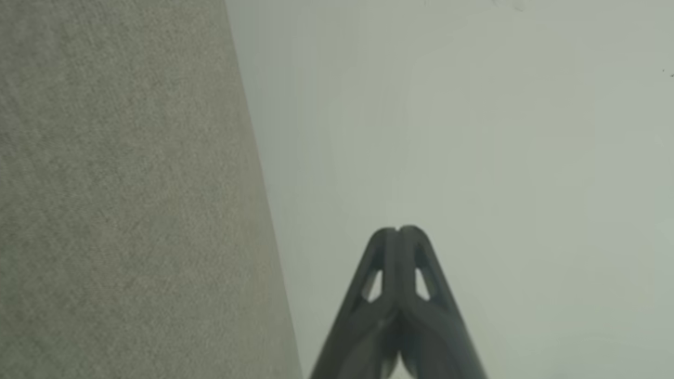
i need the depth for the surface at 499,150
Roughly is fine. approx. 61 centimetres
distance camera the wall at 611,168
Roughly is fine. approx. 61 centimetres
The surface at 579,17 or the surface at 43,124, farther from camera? the surface at 579,17
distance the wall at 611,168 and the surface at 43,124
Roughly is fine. approx. 65 centimetres
